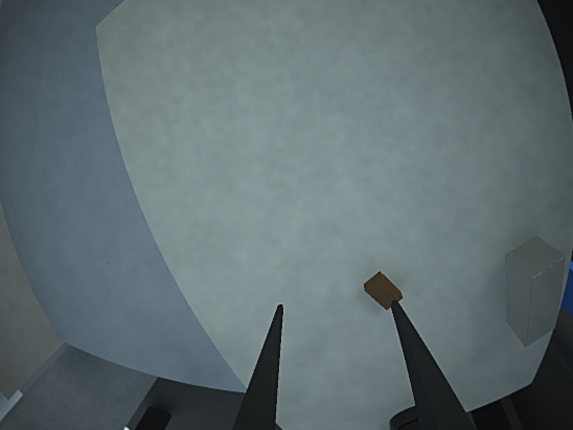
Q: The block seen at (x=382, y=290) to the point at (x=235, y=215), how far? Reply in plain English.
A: ~12.7 cm
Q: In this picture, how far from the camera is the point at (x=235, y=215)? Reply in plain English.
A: The camera is 19.4 cm from the point at (x=235, y=215).
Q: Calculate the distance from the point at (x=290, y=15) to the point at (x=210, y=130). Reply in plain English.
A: Best guess: 10.2 cm.
